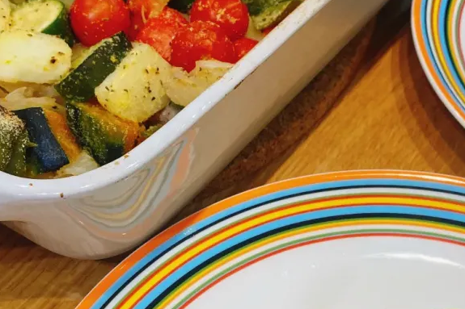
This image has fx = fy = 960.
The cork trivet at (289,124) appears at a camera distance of 17.5 inches.
